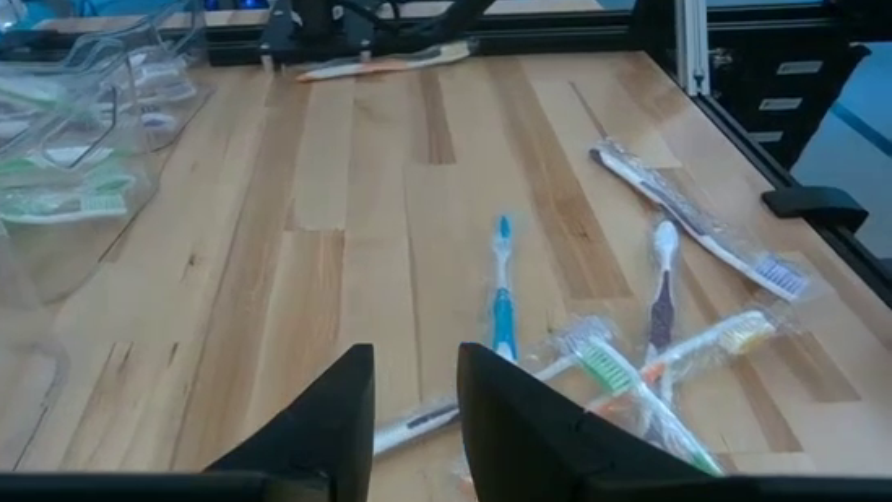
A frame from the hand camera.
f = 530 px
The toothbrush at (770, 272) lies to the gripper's right.
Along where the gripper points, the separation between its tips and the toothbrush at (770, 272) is 7.7 inches.
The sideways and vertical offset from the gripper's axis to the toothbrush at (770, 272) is 8.8 inches to the right and 1.9 inches down.
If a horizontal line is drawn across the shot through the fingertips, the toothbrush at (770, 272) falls above it.
